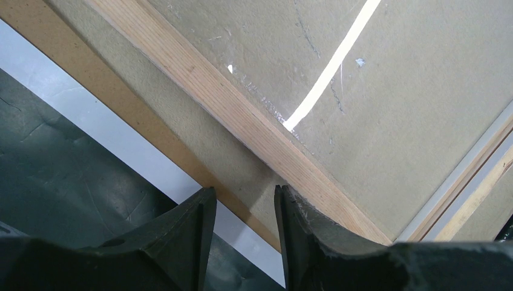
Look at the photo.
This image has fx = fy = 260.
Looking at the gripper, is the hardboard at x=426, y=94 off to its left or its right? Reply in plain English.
Right.
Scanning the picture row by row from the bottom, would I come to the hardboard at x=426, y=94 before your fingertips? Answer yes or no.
No.
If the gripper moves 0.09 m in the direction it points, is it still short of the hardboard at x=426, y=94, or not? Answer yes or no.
No
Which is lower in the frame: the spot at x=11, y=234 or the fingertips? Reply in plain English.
In the frame, the spot at x=11, y=234 appears lower than the fingertips.
